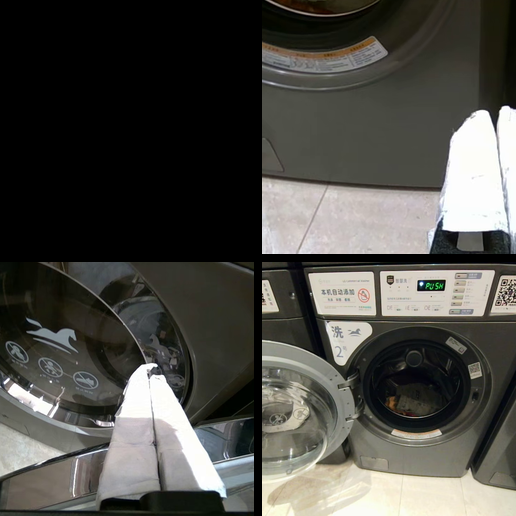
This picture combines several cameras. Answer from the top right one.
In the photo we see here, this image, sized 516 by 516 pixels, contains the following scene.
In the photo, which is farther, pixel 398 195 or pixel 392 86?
pixel 398 195

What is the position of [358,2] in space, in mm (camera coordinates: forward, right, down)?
(797, -53, -234)

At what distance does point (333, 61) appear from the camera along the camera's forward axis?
0.73 metres

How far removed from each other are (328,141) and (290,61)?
0.17 m

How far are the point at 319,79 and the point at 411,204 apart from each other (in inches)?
13.16

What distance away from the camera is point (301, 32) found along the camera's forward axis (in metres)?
0.75

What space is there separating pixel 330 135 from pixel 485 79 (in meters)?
0.33

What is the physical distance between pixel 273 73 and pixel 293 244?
0.35 m

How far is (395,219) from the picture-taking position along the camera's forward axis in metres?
0.87

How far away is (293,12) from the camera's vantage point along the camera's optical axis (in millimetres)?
801

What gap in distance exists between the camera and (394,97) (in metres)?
0.73

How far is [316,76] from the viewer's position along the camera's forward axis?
748 mm

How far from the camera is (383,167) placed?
2.861 ft

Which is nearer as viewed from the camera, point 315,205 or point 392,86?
point 392,86

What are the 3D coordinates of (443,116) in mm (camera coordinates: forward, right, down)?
(740, 100, -20)

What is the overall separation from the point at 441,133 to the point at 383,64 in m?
0.17

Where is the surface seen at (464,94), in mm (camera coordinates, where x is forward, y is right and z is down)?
(696, 130, -56)

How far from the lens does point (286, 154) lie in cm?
91.3

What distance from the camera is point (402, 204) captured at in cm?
89.5

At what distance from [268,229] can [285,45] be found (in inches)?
15.41
